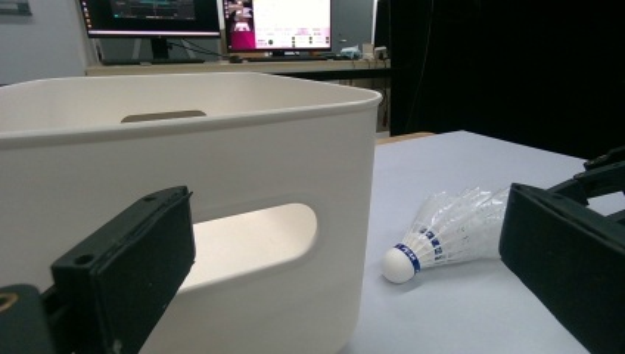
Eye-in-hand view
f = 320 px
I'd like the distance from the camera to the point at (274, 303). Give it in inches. 5.4 in.
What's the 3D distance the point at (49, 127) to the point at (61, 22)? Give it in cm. 117.6 cm.
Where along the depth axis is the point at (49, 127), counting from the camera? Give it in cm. 25.2 cm.
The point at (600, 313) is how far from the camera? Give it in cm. 6.4 cm.
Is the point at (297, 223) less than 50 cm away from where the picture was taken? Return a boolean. True
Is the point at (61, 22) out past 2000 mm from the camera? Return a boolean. False
